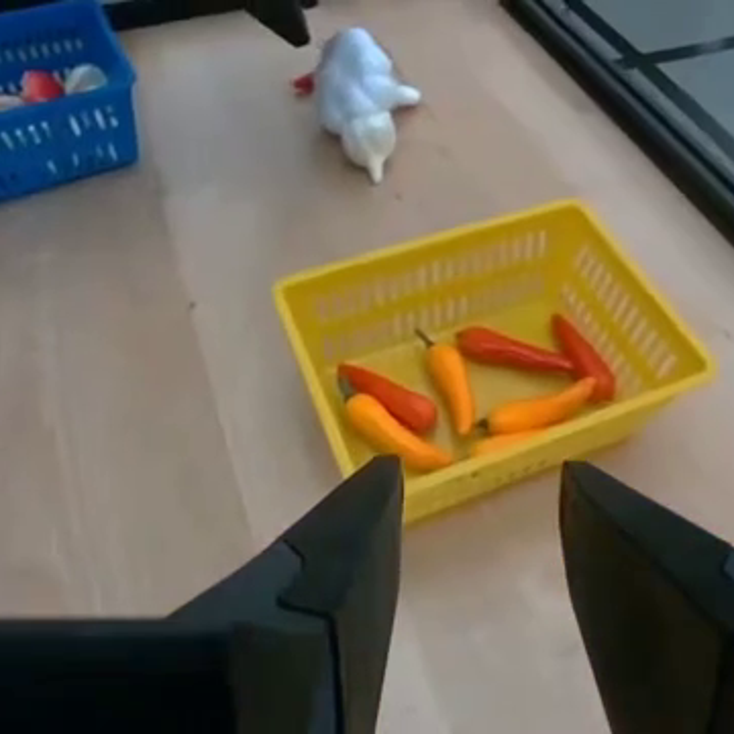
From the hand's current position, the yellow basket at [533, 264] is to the right.
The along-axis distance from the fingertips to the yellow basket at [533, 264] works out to 22.8 centimetres.
